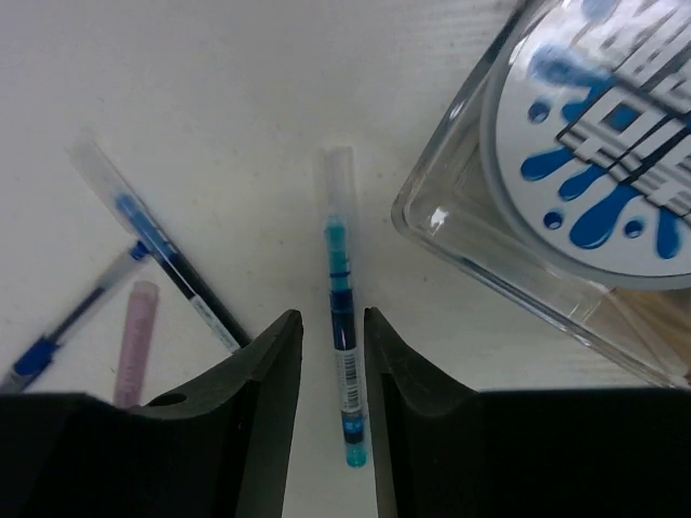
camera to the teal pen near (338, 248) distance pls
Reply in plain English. The distance between the lens and the teal pen near (338, 248) is 17.4 centimeters.
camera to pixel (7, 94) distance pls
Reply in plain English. The distance between the lens and pixel (7, 94) is 19.2 centimeters.
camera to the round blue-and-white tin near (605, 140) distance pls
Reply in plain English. The distance between the lens and the round blue-and-white tin near (605, 140) is 8.1 centimeters.
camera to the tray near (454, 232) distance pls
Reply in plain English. The distance between the lens and the tray near (454, 232) is 16.6 centimeters.
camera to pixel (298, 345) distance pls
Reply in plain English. The distance between the lens and pixel (298, 345) is 13.0 centimeters.
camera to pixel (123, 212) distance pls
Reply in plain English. The distance between the lens and pixel (123, 212) is 19.4 centimeters.
